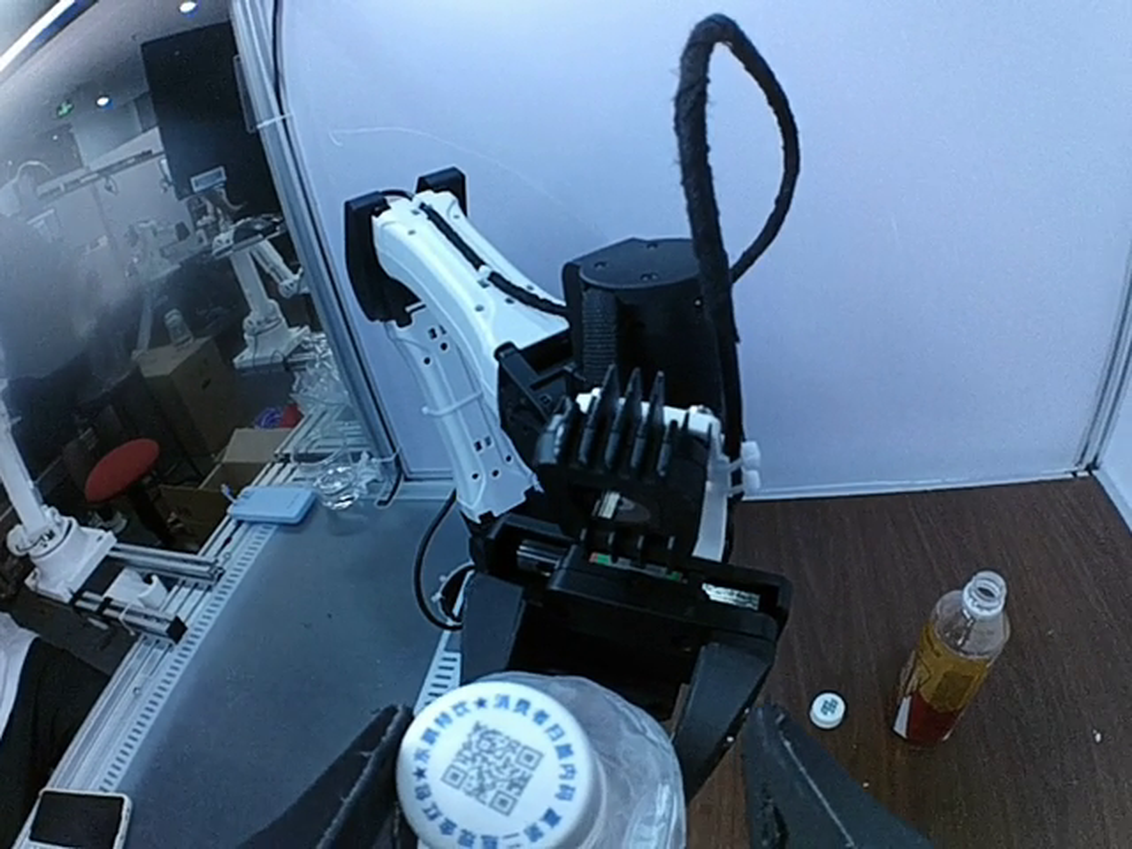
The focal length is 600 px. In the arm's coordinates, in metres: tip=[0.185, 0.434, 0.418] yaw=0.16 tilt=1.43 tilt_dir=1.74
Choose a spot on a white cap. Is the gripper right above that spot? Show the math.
White cap: pixel (497, 761)
Going straight down, the gripper lands at: (584, 742)
Gap right in the picture ≈ -0.010 m
Gap up in the picture ≈ -0.012 m
Picture right, in the arm's axes = (cos(yaw), sin(yaw)) = (cos(0.16), sin(0.16)) = (0.987, 0.159)
Picture up, in the arm's axes = (-sin(yaw), cos(yaw)) = (-0.159, 0.987)
Move = gap right × picture right + gap up × picture up = -0.010 × (0.987, 0.159) + (-0.012) × (-0.159, 0.987) = (-0.008, -0.013) m
New position = tip + move = (0.185, 0.434) + (-0.008, -0.013) = (0.177, 0.421) m
Length of the move = √((-0.008)² + (-0.013)²) = 0.015 m
Lined up (within 0.02 m)? 0.015 < 0.02, so yes
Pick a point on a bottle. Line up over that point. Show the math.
Bottle: pixel (964, 635)
Going straight down, the gripper lands at: (584, 742)
Gap right in the picture ≈ 0.238 m
Gap up in the picture ≈ 0.159 m
Picture right, in the arm's axes = (cos(yaw), sin(yaw)) = (cos(0.16), sin(0.16)) = (0.987, 0.159)
Picture up, in the arm's axes = (-sin(yaw), cos(yaw)) = (-0.159, 0.987)
Move = gap right × picture right + gap up × picture up = 0.238 × (0.987, 0.159) + 0.159 × (-0.159, 0.987) = (0.210, 0.195) m
New position = tip + move = (0.185, 0.434) + (0.210, 0.195) = (0.395, 0.629) m
Length of the move = √(0.210² + 0.195²) = 0.287 m
Already lined up (within 0.02 m)? 0.287 ≥ 0.02, so no
